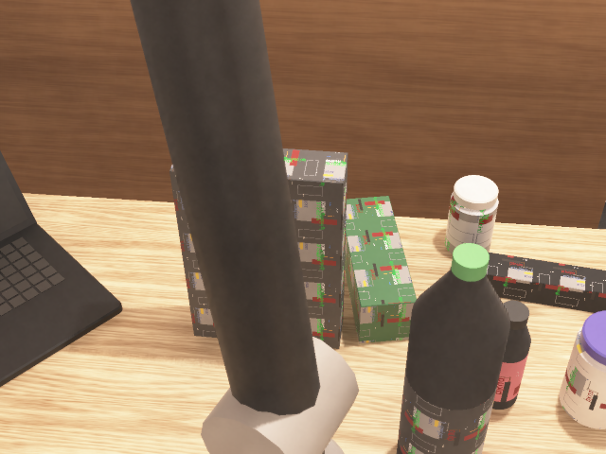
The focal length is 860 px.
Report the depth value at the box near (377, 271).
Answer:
About 1047 mm
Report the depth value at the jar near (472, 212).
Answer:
About 1095 mm
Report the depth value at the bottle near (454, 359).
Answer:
About 745 mm
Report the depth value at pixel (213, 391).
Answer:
About 1002 mm
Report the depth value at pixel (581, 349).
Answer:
About 908 mm
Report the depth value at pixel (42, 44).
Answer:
About 1449 mm
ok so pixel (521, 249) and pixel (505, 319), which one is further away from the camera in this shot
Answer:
Pixel (521, 249)
